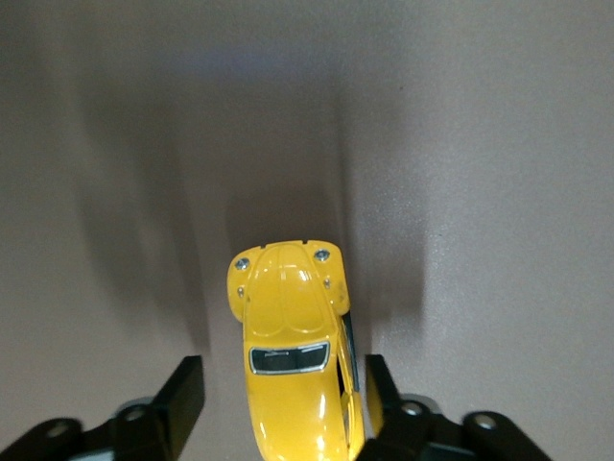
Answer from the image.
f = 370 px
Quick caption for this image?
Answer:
A black gripper is positioned around a small yellow toy car on a bare grey surface.
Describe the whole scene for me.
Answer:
A yellow toy car with a rounded hood sits on a plain grey surface, partly cut off by the bottom of the frame. Two black gripper fingers are on either side of it. Soft shadows fall across the surface above and around the car.
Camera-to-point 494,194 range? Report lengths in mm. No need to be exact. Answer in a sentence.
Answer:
The range from the camera to point 494,194 is 146 mm.
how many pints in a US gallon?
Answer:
8 pints
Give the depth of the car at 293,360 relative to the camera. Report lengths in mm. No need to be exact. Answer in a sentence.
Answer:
The car at 293,360 is at a depth of 127 mm.
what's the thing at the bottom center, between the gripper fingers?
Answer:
A yellow toy car
